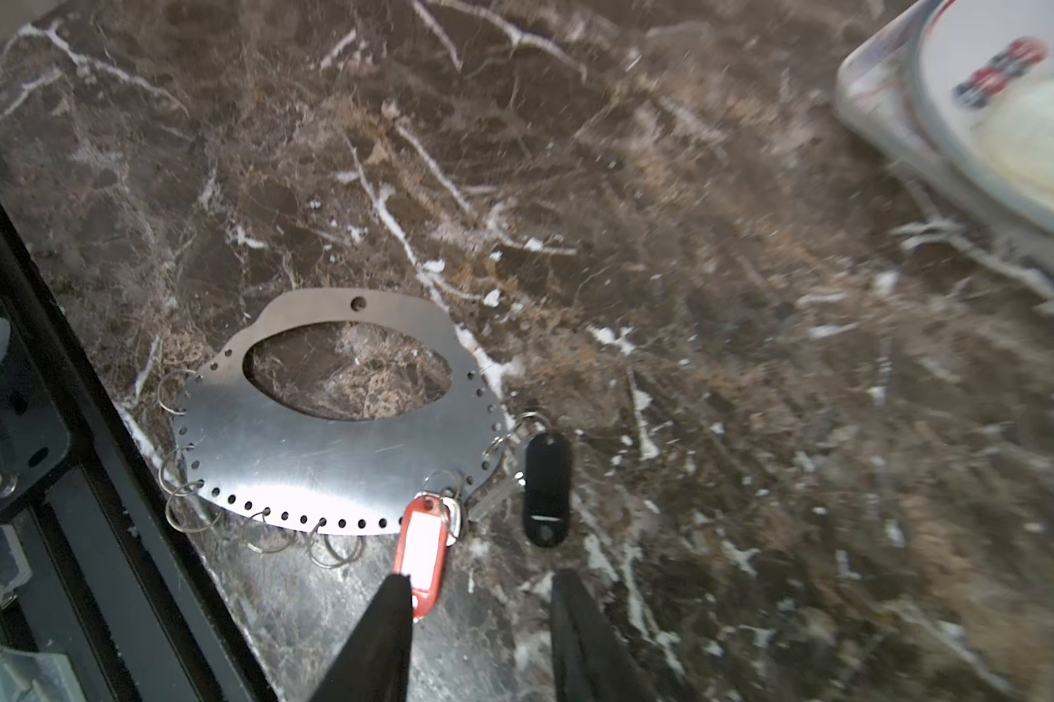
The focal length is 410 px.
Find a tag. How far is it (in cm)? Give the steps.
Pixel: (418, 563)
Edge pixels: (397, 552), (443, 561)
Apparent size = √((443 - 397)² + (561 - 552)²) = 47 px
Physical size ≈ 2.1 cm
Depth = focal length · physical size / apparent size = 410 · 2.1 / 47 = 18.3 cm
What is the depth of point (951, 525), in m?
0.177
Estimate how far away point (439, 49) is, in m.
0.290
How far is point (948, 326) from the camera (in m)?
0.204
